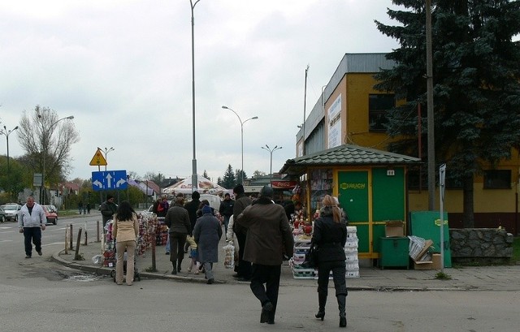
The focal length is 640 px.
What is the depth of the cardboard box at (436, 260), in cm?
1537.5
